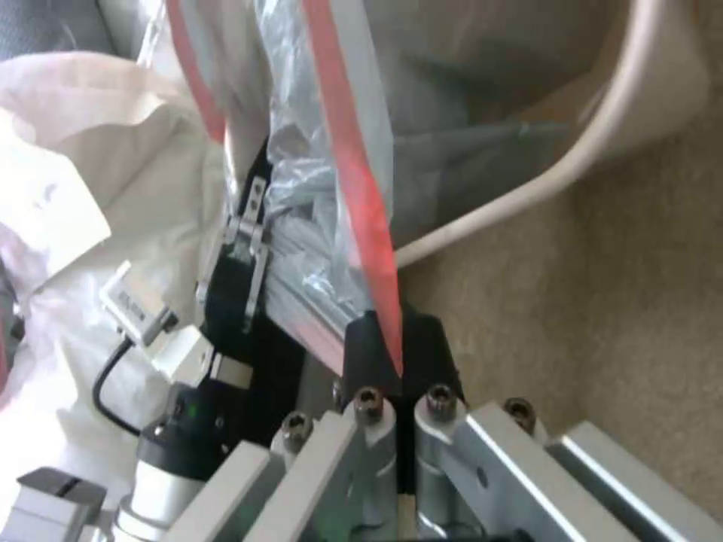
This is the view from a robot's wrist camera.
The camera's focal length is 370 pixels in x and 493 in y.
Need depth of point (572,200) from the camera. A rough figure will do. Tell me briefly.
The distance from the camera to point (572,200) is 52 cm.
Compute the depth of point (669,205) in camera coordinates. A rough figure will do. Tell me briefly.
Point (669,205) sits 44 cm from the camera.
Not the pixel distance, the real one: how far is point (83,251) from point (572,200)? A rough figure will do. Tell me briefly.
The distance from point (83,251) to point (572,200) is 60 cm.
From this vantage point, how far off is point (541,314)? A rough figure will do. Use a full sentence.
The estimated depth of point (541,314) from the camera is 52 cm.
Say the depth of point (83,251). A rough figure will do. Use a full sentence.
Relative to the camera, point (83,251) sits at a depth of 36 cm.
